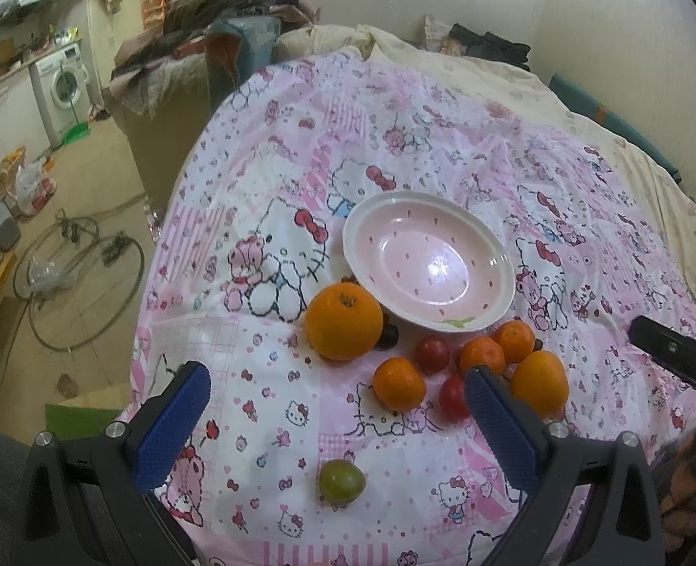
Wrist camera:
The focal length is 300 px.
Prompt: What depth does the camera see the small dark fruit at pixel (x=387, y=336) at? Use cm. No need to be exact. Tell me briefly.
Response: Estimated at 25 centimetres.

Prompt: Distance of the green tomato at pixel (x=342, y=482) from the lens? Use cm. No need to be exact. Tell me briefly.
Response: Depth: 16 centimetres.

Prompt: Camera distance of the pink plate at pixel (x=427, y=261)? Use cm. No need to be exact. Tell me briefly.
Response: Approximately 33 centimetres.

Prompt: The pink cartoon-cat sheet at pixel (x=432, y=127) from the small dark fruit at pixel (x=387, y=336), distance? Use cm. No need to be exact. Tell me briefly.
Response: Somewhere around 48 centimetres.

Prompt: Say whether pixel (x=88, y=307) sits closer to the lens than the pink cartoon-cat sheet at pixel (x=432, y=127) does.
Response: No

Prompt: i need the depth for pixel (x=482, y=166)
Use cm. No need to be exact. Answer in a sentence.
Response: I'd estimate 46 centimetres.

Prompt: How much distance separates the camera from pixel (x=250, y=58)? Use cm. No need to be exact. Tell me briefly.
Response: 38 centimetres or so.

